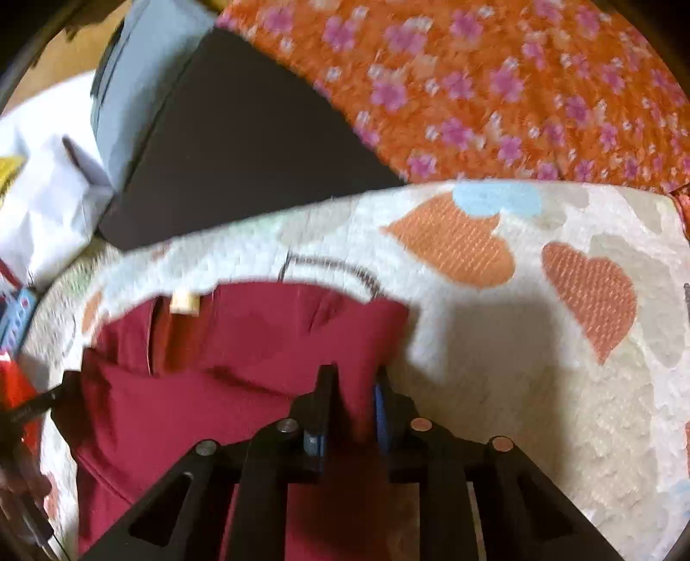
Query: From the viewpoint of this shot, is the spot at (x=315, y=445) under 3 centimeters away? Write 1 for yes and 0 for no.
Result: 0
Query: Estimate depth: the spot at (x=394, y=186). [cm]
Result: Around 26.4 centimeters
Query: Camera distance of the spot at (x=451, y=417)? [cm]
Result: Around 12.4 centimeters
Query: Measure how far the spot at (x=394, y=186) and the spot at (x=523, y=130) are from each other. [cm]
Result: Around 15.7 centimeters
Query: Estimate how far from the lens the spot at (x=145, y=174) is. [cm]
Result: Around 28.4 centimeters
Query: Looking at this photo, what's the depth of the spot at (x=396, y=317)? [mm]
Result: Around 141 millimeters
